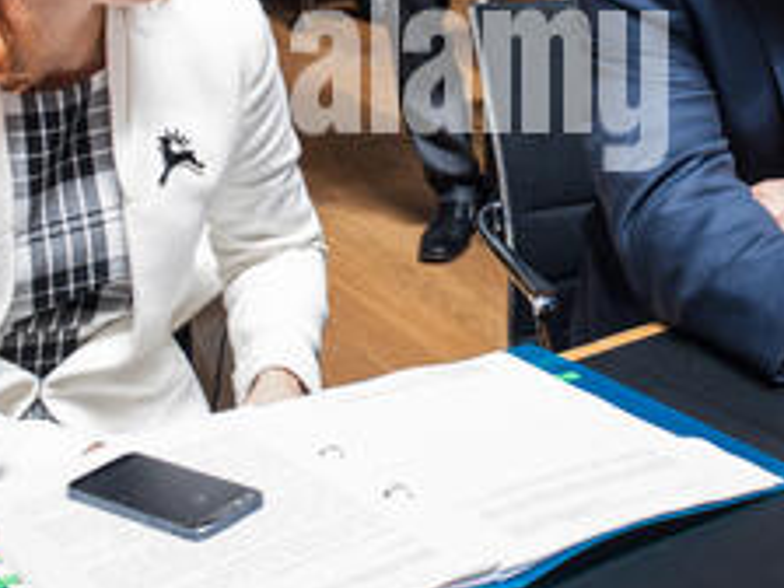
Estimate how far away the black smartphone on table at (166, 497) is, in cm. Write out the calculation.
Edge pixels: (87, 471), (242, 520)
Physical size ~ 10.8 cm
Apparent size = sqrt((242 - 87)**2 + (520 - 471)**2) = 163 px
Focal length ~ 1540 px
Distance = focal length * physical size / apparent size = 1540 * 10.8 / 163 = 102.0 cm
